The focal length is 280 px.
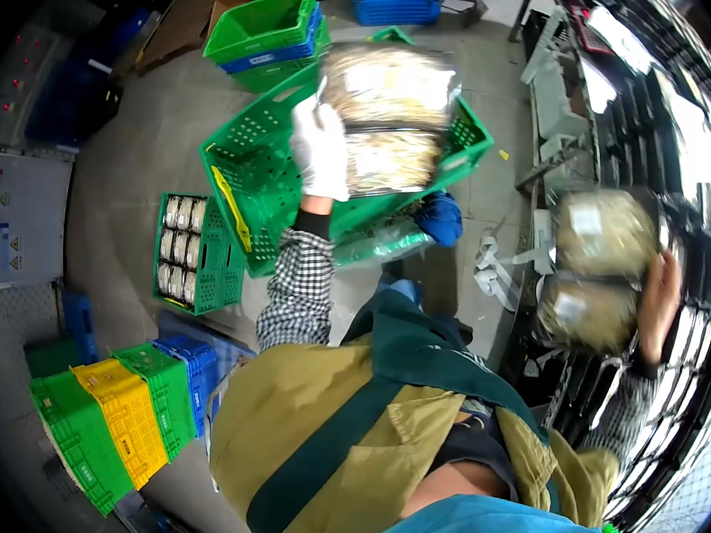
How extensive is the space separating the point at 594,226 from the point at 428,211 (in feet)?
1.961

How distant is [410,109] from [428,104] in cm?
2.7

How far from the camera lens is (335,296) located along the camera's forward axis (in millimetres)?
1503

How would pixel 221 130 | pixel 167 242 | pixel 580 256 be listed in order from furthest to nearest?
1. pixel 167 242
2. pixel 221 130
3. pixel 580 256

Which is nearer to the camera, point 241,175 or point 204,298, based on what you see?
point 241,175

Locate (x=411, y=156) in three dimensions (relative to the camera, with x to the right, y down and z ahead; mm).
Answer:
(82, -163, 378)

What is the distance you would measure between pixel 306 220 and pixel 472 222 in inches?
47.55

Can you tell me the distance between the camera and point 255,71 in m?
1.243

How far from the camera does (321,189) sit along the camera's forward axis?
326 mm

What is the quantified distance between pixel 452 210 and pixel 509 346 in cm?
72.5

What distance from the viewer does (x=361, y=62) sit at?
278mm

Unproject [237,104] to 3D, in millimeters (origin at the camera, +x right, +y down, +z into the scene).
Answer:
(-874, -1185, 1623)

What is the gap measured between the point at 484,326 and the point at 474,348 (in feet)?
0.441

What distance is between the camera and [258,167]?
30.78 inches

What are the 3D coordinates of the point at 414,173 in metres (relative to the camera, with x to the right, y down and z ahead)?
(0.093, -0.149, 0.413)

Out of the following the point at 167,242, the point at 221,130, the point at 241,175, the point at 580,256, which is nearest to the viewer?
the point at 580,256

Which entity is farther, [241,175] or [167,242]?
[167,242]

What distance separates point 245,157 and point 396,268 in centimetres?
91.5

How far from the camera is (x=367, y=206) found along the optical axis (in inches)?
22.49

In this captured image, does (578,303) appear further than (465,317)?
No

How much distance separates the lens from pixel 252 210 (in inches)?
29.56

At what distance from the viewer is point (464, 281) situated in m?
1.352

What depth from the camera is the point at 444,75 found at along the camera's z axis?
11.45 inches
